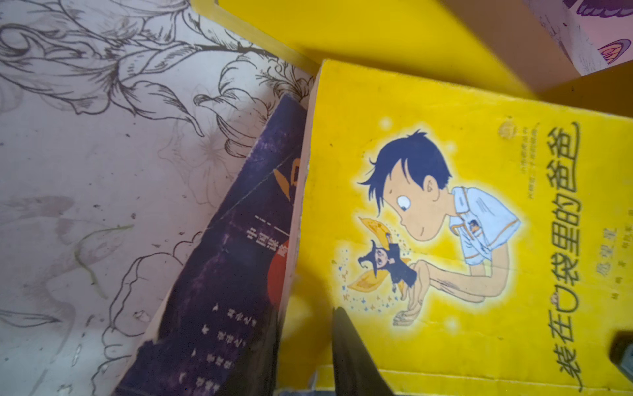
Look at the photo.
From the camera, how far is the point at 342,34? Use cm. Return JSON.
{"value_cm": 15.1}

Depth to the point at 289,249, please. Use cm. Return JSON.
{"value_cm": 10.5}

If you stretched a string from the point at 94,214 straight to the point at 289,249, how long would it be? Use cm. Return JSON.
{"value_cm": 9.1}

